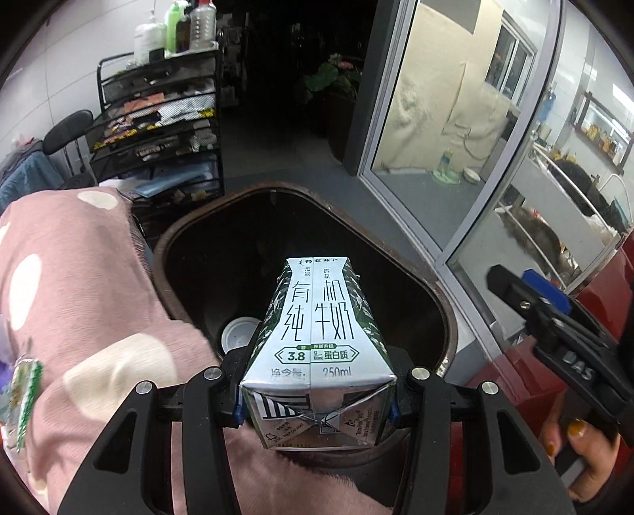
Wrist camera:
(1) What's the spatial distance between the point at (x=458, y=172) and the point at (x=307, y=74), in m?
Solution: Approx. 1.565 metres.
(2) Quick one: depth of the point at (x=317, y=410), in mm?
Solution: Approx. 66 millimetres.
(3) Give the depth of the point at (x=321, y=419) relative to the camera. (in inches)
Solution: Approx. 2.7 inches.
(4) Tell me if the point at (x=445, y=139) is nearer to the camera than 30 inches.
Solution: No.
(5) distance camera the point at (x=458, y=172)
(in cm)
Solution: Approx. 185.6 centimetres.
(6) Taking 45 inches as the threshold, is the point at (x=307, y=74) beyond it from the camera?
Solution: Yes.
